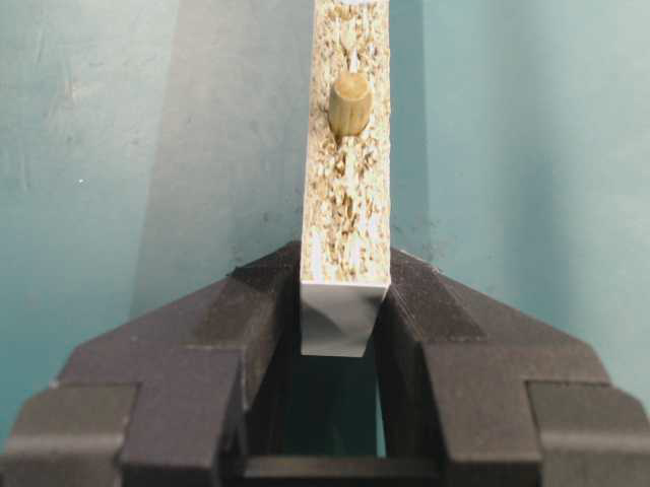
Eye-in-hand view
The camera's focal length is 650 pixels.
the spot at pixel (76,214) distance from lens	170 mm
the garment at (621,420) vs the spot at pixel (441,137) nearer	Garment not found
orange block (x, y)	No orange block in this image
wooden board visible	YES
